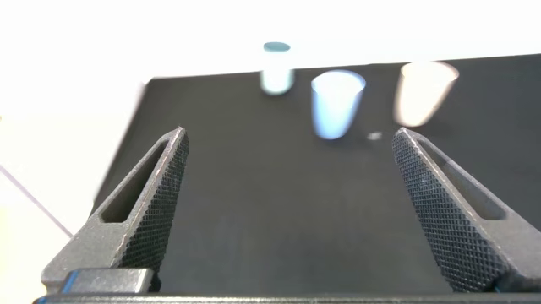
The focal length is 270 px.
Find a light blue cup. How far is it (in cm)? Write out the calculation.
Location: (339, 85)
Opposite edges: (338, 70), (338, 138)
Size in pixels = 138 - 70 = 68 px
True size ~ 12.0 cm
Distance from the camera = focal length * true size / size in pixels = 270 * 12.0 / 68 = 47.6 cm
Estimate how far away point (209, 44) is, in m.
0.671
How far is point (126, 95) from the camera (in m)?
0.614
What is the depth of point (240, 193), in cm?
44.0
